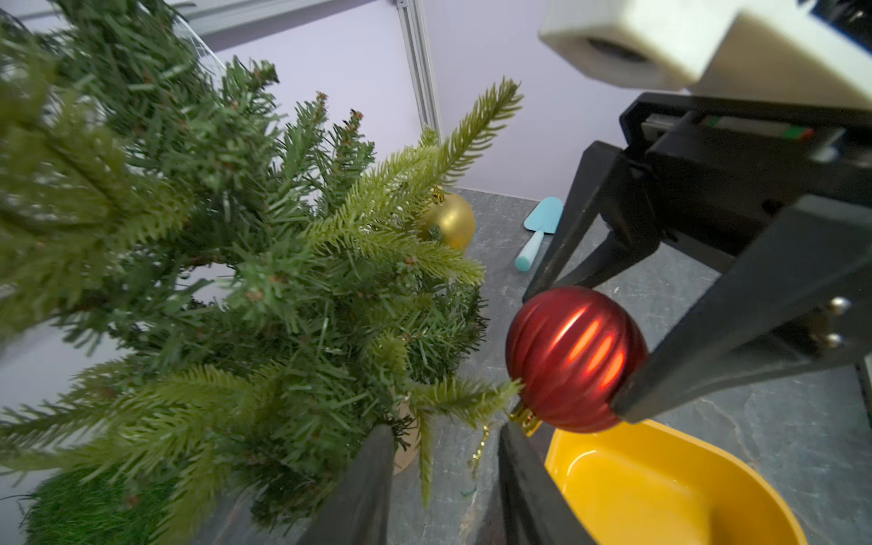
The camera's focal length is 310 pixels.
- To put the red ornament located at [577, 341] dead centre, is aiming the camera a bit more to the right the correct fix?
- Yes.
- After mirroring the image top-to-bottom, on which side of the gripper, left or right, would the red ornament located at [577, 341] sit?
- Right.
